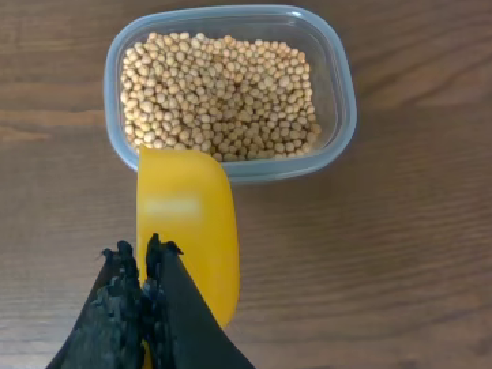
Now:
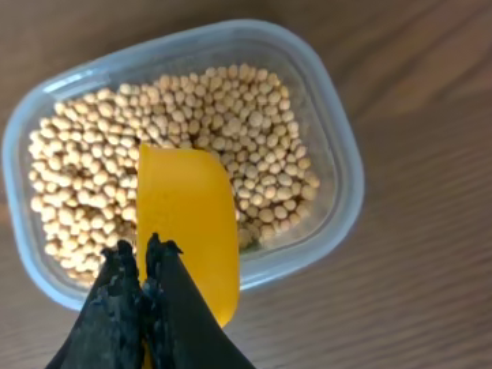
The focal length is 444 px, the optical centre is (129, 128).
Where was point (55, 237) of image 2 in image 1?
[132, 123]
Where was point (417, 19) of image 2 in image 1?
[401, 49]
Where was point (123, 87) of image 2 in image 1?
[198, 35]
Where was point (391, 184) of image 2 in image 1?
[363, 156]
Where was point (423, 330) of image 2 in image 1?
[367, 259]
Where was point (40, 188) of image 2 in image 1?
[128, 86]
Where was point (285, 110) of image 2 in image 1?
[305, 80]
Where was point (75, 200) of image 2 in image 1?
[155, 98]
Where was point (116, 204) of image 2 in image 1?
[180, 111]
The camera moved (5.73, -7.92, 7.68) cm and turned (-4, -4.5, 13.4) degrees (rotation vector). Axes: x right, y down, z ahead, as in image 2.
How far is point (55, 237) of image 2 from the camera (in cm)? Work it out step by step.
In image 1: (132, 123)
Lens distortion: small
With the camera's turn undone = (132, 123) rotated by (4, 4.5, -13.4) degrees = (162, 87)
Parallax in y = 87 - 237 = -150 px
Pixels from centre = 87 - 128 = -41 px
Depth = (focal length · move down - pixels from centre · move ahead) / parallax = (444 · (-7.92) - (-41) · 7.68) / (-150) = (-3516.48 - (-314.88)) / (-150) = -3201.6 / (-150) = 21.3 cm
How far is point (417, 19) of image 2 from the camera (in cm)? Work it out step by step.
In image 1: (401, 49)
Lens distortion: small
With the camera's turn undone = (401, 49) rotated by (4, 4.5, -13.4) degrees = (426, -58)
Parallax in y = -58 - 19 = -77 px
Pixels from centre = -58 - 128 = -186 px
Depth = (focal length · move down - pixels from centre · move ahead) / parallax = (444 · (-7.92) - (-186) · 7.68) / (-77) = (-3516.48 - (-1428.48)) / (-77) = -2088 / (-77) = 27.1 cm
